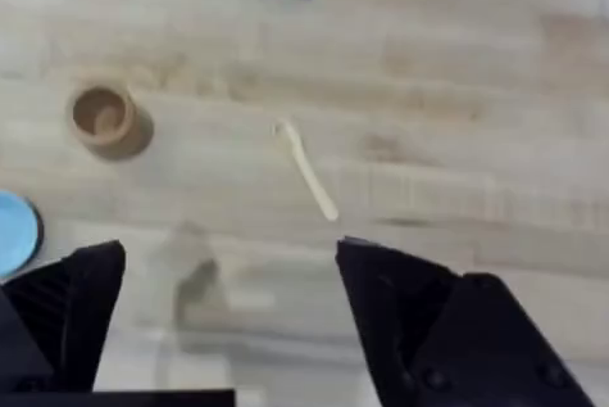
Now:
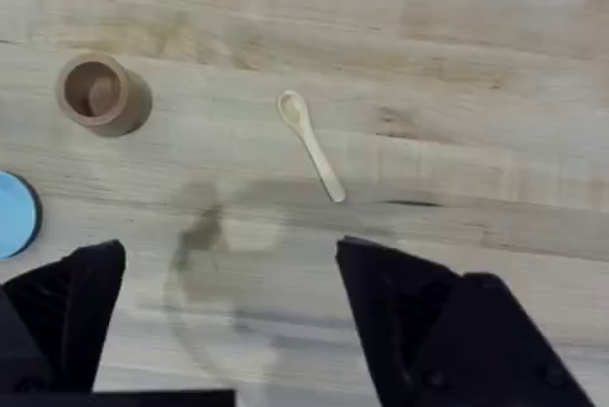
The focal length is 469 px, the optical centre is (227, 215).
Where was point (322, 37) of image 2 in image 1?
[311, 73]
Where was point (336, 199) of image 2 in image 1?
[330, 218]
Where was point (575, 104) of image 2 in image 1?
[547, 132]
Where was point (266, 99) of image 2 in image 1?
[261, 127]
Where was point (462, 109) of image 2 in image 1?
[443, 137]
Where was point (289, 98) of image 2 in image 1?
[282, 126]
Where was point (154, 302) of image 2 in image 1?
[152, 321]
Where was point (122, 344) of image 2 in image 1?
[119, 367]
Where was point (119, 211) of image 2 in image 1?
[120, 231]
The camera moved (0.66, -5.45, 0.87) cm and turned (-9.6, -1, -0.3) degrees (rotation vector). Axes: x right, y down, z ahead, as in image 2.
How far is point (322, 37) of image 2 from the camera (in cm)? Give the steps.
Same point in image 1: (311, 73)
Lens distortion: small
Without the rotation = (311, 73) rotated by (9.6, 1, 0.3) degrees = (327, -18)
Disparity in y = -18 - 37 = -55 px
Pixels from centre = -18 - 215 = -233 px
Depth = (focal length * move down - pixels from centre * move ahead) / disparity = (469 * (-5.45) - (-233) * 0.87) / (-55) = (-2556.05 - (-202.71)) / (-55) = -2353.34 / (-55) = 42.8 cm
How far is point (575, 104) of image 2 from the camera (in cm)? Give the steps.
Same point in image 1: (547, 132)
Lens distortion: small
Without the rotation = (547, 132) rotated by (9.6, 1, 0.3) degrees = (575, 48)
Disparity in y = 48 - 104 = -56 px
Pixels from centre = 48 - 215 = -167 px
Depth = (focal length * move down - pixels from centre * move ahead) / disparity = (469 * (-5.45) - (-167) * 0.87) / (-56) = (-2556.05 - (-145.29)) / (-56) = -2410.76 / (-56) = 43.0 cm
